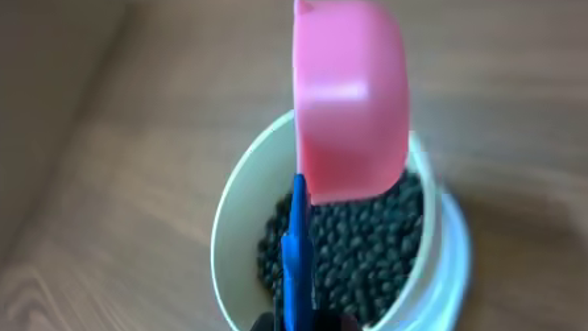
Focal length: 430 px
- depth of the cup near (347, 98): 12.4 centimetres
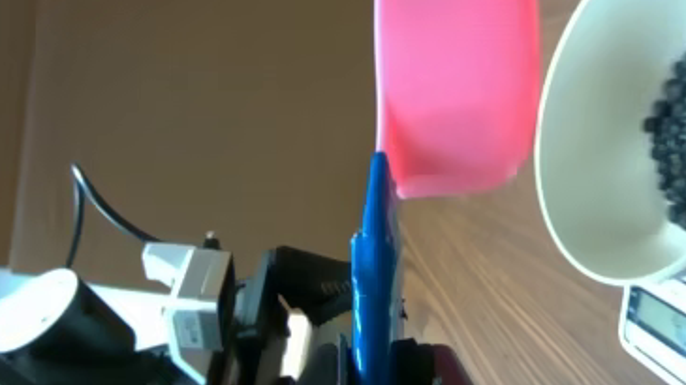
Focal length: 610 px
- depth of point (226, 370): 35.5 centimetres
